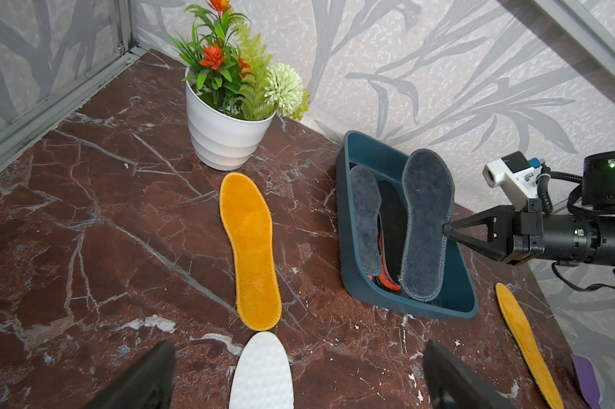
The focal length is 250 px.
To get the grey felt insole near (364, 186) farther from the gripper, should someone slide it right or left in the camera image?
right

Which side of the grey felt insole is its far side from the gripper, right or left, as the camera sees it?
right

